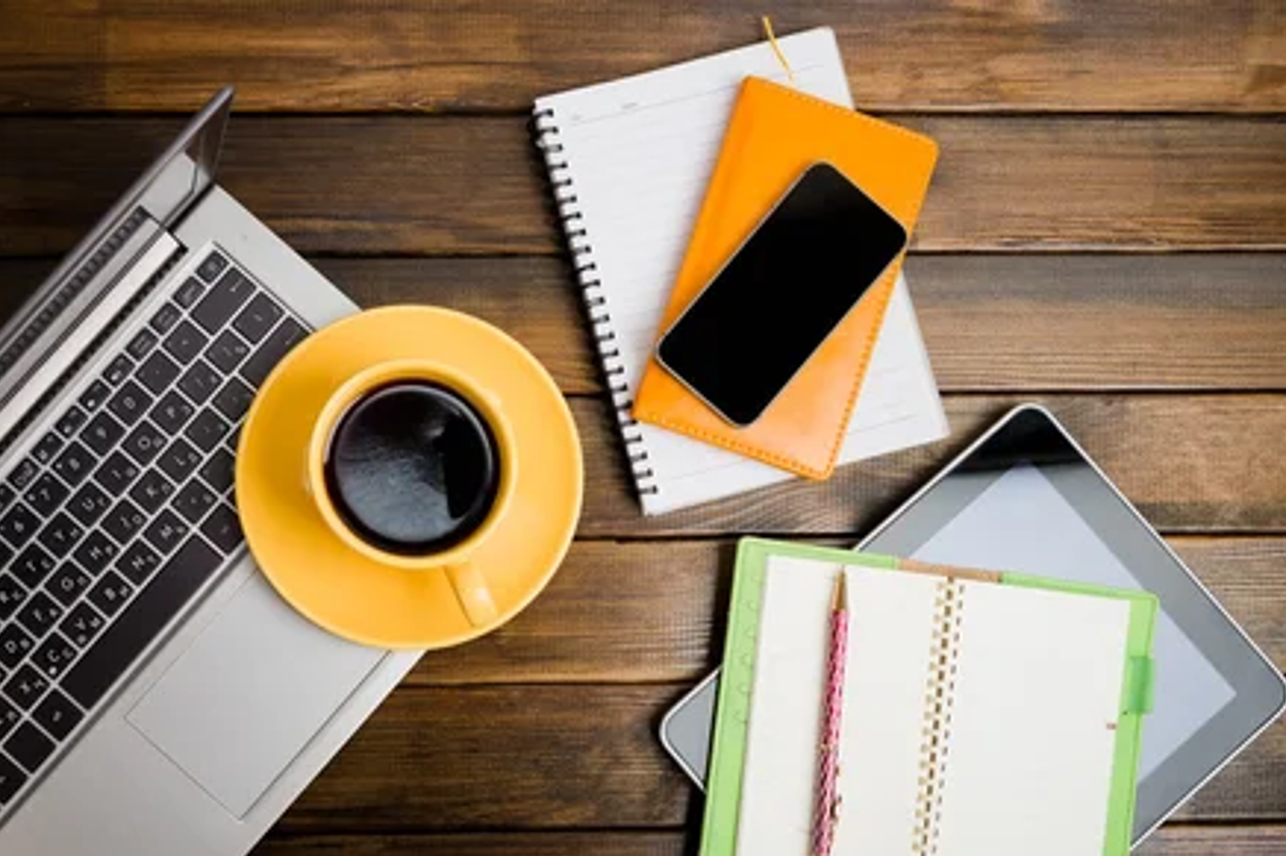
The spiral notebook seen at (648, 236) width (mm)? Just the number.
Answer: 158
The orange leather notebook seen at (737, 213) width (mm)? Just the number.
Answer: 99
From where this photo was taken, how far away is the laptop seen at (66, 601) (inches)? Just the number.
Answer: 36.6
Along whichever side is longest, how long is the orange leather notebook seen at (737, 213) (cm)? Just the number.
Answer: 17.4
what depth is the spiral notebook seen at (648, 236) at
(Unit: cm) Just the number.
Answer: 98.9
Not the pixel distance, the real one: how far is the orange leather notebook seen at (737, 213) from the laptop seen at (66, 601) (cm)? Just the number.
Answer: 36.5
